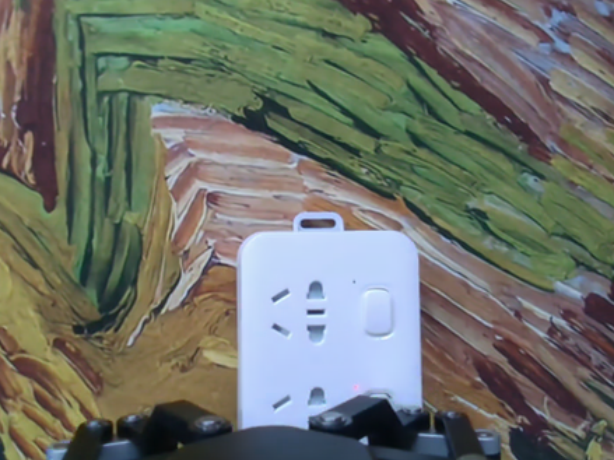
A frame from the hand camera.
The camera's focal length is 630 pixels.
**Find the depth of pixel 200,399.**
10.5 inches.

**Tell me how far into the scene pixel 560,361 sits, measured from the camera.**
11.7 inches.

**What is the distance between the camera and pixel 197,174?**
10.6 inches.

**What depth does the camera see pixel 18,144 at?**
10.1 inches.

**Guess how far pixel 418,153 is from the lens.**
11.3 inches.

**Please tell me the depth of pixel 403,325 as seen from the camera.**
10.0 inches.

